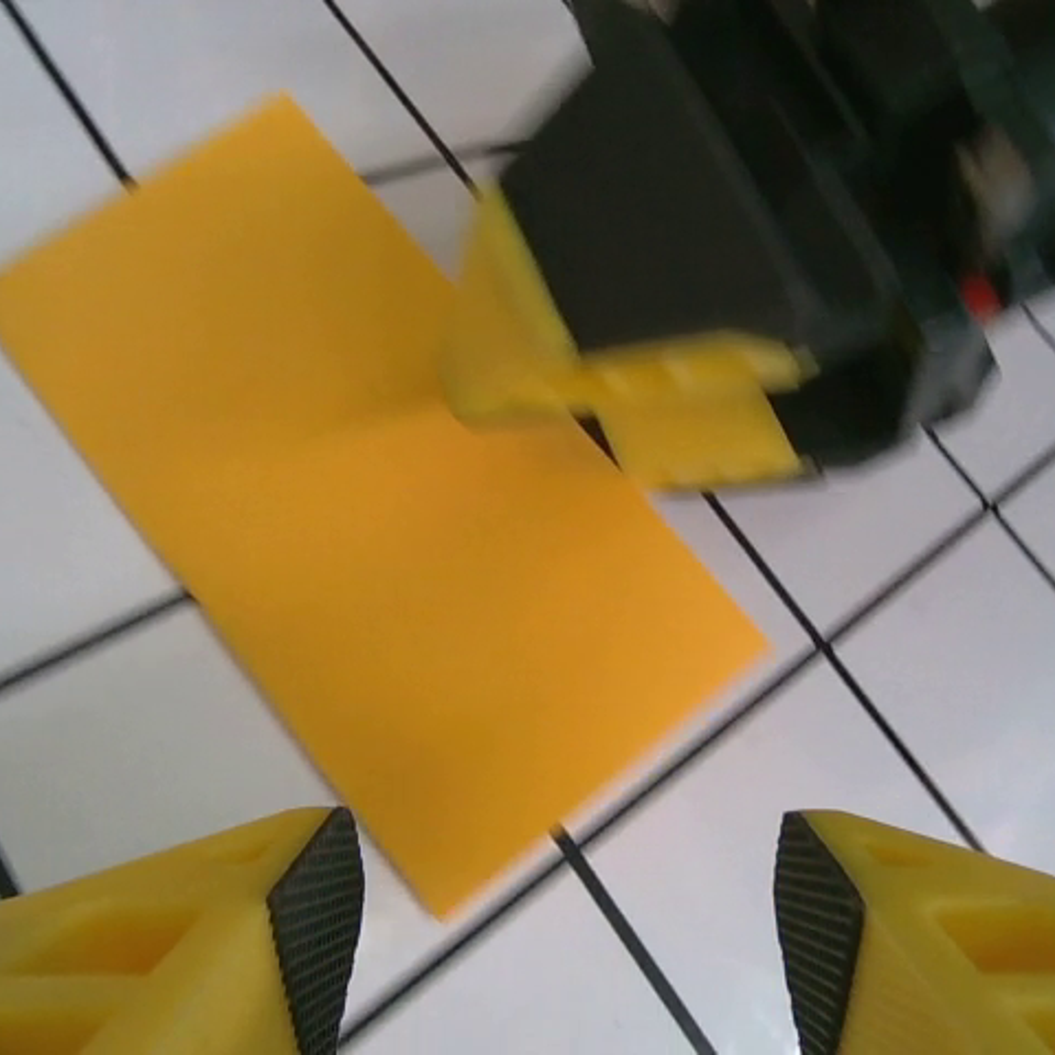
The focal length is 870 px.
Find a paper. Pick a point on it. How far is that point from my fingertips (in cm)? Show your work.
Where the fingertips would meet: at (569, 849), depth ≈ 9.4 cm
Paper: at (341, 506), depth ≈ 21.3 cm
Forward = object depth − fingertip depth = 21.3 − 9.4 = 11.9 cm
Right of the fingertips ≈ -5.4 cm
Down from the fingertips ≈ -4.1 cm
Total distance = √(forward² + right² + down²) = √(11.9² + (-5.4)² + (-4.1)²) = 13.7 cm
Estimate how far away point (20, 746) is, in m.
0.18
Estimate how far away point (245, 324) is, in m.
0.23
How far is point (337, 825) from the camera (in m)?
0.09
